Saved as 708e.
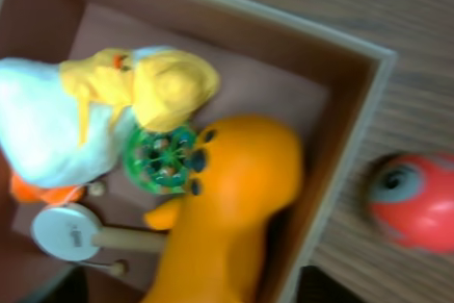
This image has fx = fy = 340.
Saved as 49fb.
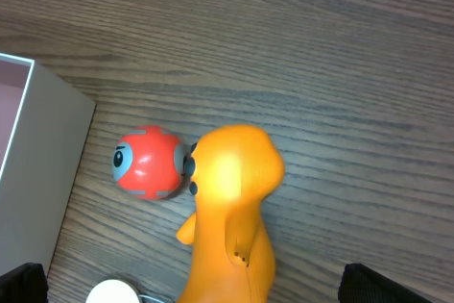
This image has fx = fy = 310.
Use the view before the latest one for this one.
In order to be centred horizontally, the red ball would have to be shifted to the left.
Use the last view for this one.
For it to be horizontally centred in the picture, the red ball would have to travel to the right.
